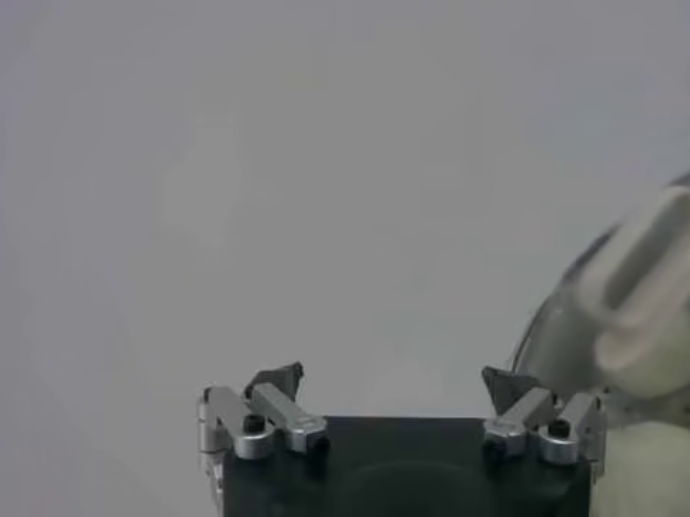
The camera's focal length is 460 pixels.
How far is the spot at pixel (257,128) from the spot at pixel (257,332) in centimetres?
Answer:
~23.1 cm.
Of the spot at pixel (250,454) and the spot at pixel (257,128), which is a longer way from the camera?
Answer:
The spot at pixel (257,128).
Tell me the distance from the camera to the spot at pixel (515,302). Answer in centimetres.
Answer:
~54.9 cm.
